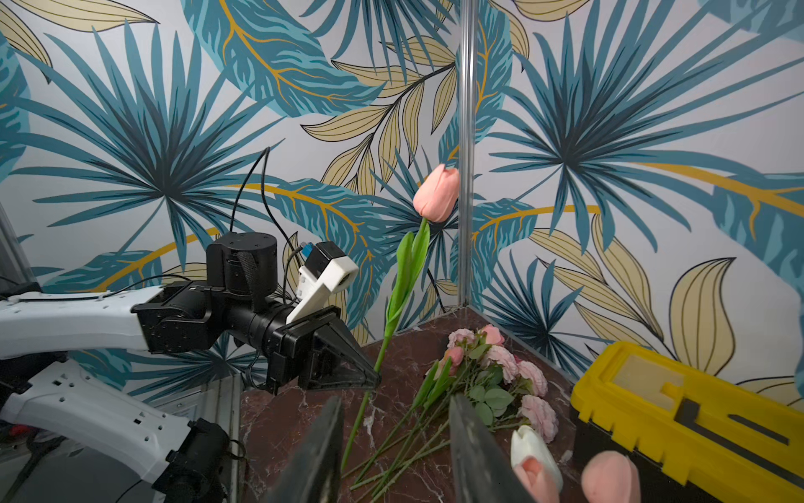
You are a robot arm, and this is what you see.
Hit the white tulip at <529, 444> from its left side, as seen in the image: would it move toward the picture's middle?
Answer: no
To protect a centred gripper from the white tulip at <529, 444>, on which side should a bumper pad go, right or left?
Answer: right
